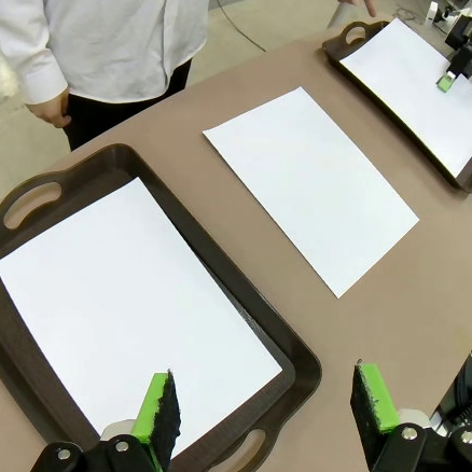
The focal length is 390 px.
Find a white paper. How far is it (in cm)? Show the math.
Position in the image: (344, 217)
Edge pixels: (255, 108), (378, 259)
Apparent size = √((378 - 255)² + (259 - 108)²) = 195 px
True size ≈ 29.2 cm
Depth = focal length · true size / apparent size = 390 · 29.2 / 195 = 58.4 cm
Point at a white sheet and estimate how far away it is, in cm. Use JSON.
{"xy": [397, 64], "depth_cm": 65.0}
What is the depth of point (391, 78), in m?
0.647
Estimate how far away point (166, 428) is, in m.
0.121
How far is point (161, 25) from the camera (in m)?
0.546
